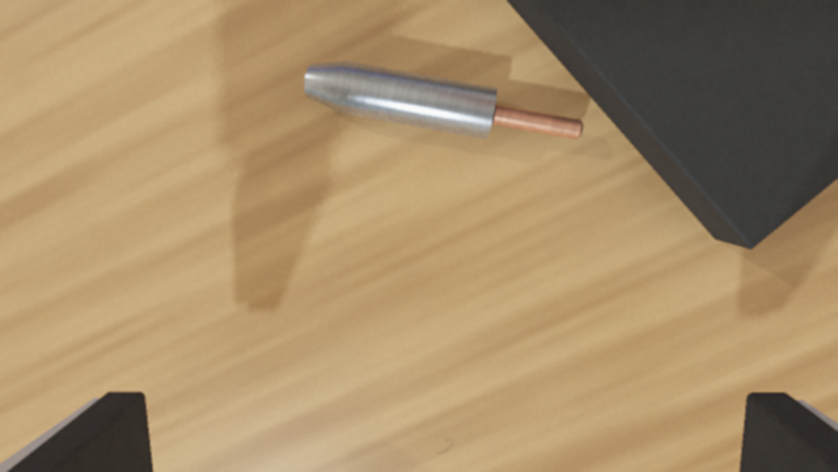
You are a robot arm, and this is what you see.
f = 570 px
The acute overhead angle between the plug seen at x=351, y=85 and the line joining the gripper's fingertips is 11 deg.
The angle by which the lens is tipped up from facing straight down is 8 deg.
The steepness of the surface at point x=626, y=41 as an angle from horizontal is 0 deg.
